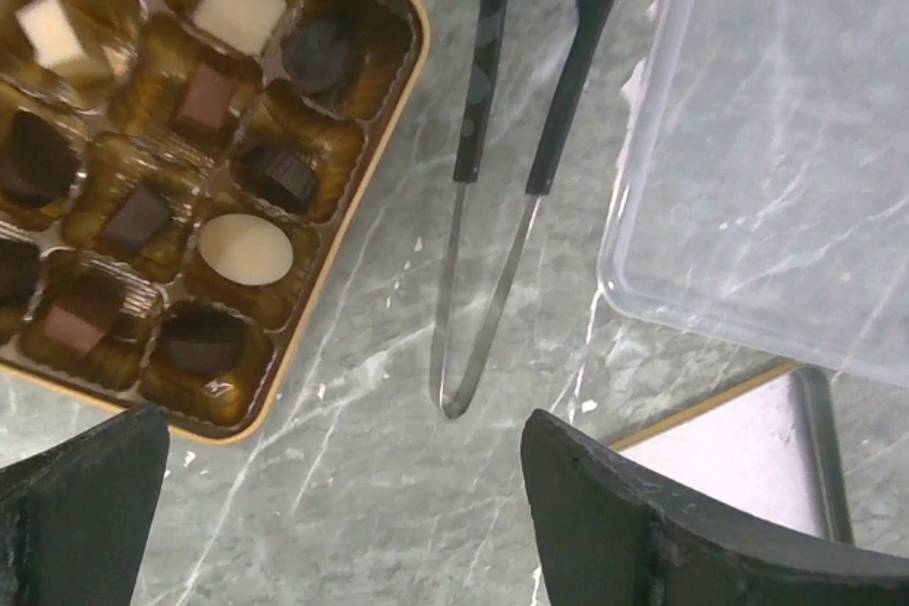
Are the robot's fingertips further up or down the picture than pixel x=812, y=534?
up

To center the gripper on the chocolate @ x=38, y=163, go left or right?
left

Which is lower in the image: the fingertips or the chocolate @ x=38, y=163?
the fingertips

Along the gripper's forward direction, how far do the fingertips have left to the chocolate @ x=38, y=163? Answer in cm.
10.0

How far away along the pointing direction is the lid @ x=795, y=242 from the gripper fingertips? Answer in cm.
18.8

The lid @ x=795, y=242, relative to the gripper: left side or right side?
right

